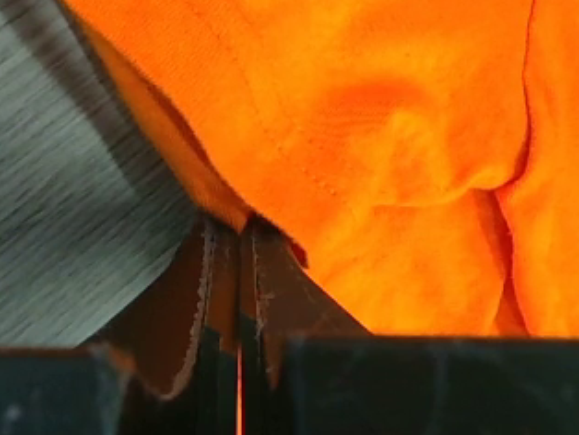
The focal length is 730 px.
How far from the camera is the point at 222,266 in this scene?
4.29 inches

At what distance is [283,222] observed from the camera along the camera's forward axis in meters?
0.138

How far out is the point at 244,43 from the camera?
0.124m

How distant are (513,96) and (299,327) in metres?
0.112

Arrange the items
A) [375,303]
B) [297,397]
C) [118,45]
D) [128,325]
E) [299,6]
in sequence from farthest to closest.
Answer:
[375,303] > [299,6] > [118,45] > [128,325] > [297,397]

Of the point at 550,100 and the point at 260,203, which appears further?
the point at 550,100

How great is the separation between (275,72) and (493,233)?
0.282 ft

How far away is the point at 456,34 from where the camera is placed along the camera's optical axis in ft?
0.531

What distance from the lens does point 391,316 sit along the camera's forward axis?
18.4 cm

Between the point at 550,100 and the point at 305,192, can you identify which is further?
the point at 550,100

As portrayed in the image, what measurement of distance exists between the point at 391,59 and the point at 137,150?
0.056 m

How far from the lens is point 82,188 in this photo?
13.4 centimetres

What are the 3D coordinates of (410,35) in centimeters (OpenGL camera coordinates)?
(2.6, 3.9, -15.4)

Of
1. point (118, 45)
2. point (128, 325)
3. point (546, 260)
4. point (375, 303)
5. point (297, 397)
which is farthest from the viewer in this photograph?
point (546, 260)

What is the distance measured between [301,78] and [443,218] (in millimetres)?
61

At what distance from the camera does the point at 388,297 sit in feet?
0.596

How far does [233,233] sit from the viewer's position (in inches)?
5.00

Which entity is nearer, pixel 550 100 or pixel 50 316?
pixel 50 316

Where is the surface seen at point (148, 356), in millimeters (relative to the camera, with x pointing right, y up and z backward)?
(-15, -14, -76)

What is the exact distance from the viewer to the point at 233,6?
0.399ft

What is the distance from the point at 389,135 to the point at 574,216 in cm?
8.1

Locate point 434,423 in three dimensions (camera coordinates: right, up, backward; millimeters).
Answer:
(6, -9, -34)

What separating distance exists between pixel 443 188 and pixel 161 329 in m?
0.099
